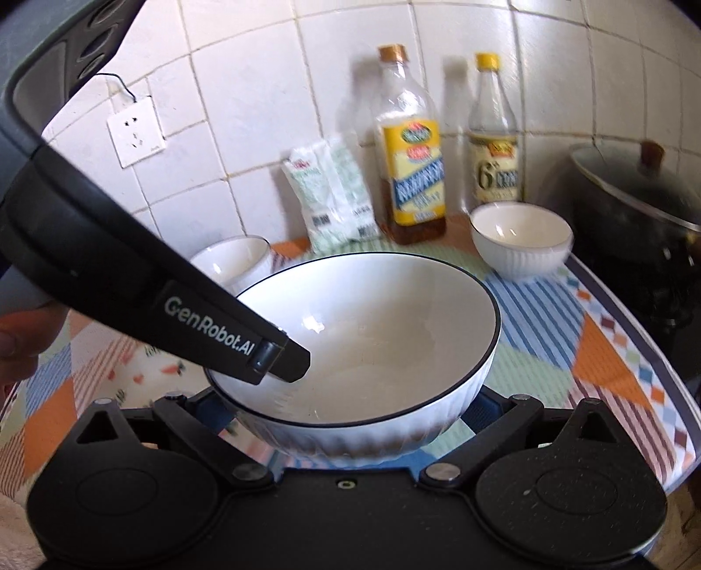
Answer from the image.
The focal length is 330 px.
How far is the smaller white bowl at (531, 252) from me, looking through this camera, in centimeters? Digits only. 27.8
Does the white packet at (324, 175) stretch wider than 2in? yes
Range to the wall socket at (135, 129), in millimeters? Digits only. 366
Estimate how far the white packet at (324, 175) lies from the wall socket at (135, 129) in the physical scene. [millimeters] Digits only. 310
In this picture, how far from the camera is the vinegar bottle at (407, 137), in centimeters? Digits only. 34.9
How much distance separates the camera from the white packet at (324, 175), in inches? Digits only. 16.2
